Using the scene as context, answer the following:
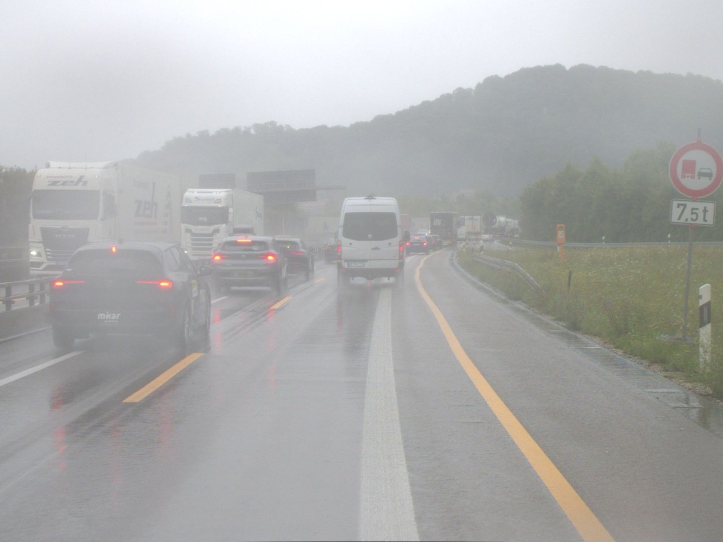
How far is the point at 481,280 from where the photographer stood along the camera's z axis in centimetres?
2079

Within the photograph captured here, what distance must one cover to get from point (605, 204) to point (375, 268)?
23.7 m

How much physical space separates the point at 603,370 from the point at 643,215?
6.90 feet

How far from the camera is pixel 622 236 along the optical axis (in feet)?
67.4

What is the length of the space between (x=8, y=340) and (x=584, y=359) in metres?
7.48

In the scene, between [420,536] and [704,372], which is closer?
[420,536]

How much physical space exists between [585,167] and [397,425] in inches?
346

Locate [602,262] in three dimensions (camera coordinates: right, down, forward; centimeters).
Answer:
(320, -11, 2056)

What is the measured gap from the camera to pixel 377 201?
1745 inches

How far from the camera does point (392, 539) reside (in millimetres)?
8039

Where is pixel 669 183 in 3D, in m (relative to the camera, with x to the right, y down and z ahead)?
(4.06, -1.15, 20.42)

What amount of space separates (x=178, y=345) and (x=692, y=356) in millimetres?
6317

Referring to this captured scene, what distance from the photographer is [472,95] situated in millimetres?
20677

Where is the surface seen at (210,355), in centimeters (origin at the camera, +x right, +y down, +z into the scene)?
(-193, 108, 1988)

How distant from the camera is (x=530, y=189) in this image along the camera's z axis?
20.7 m

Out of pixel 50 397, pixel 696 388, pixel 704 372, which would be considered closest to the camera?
pixel 696 388

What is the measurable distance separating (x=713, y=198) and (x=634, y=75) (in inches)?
75.8

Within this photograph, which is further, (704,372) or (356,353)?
(356,353)

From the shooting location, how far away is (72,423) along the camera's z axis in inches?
756

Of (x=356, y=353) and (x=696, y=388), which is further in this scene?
(x=356, y=353)

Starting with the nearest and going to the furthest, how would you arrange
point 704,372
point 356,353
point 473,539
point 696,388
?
point 473,539, point 696,388, point 704,372, point 356,353

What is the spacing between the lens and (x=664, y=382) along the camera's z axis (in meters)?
20.5

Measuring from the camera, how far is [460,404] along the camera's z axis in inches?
817
